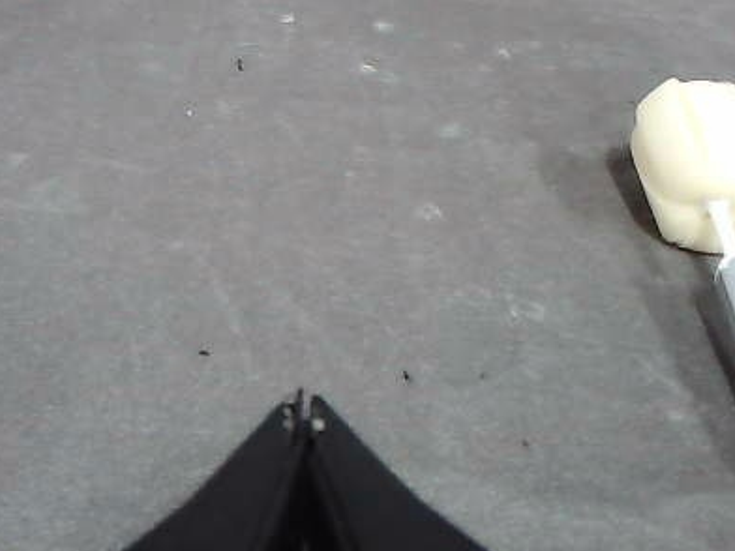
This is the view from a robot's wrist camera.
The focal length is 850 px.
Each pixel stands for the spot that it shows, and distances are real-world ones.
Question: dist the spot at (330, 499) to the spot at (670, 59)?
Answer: about 55.0 cm

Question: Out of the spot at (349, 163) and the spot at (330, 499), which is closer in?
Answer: the spot at (330, 499)

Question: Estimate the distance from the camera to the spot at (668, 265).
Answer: about 38.4 cm

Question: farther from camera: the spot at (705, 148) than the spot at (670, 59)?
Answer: no

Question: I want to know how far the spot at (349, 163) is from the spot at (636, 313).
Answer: about 14.9 cm

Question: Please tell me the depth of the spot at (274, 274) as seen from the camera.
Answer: about 33.5 cm

